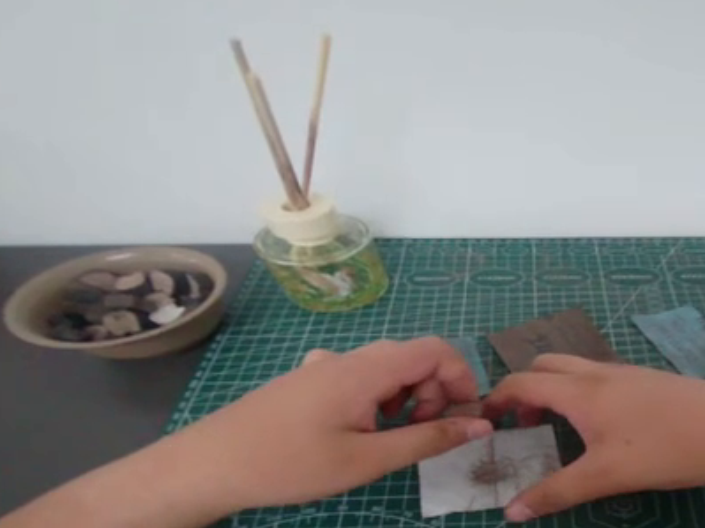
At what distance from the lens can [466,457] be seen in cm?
27.1

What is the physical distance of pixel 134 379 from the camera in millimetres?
414

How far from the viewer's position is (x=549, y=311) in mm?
368

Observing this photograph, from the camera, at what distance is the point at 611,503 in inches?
8.64

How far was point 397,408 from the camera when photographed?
27.9 centimetres

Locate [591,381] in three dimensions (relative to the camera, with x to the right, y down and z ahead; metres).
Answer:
(0.098, 0.062, 0.223)

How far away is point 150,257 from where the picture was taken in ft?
1.39

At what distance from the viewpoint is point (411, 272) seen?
0.44 metres

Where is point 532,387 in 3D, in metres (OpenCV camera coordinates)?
(0.077, 0.070, 0.247)

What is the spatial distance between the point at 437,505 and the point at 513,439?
0.06m

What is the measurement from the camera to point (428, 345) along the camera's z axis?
0.825ft

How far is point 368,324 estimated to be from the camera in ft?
1.29

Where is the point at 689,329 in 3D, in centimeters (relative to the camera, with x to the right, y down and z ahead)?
(20.9, 4.2, 32.1)
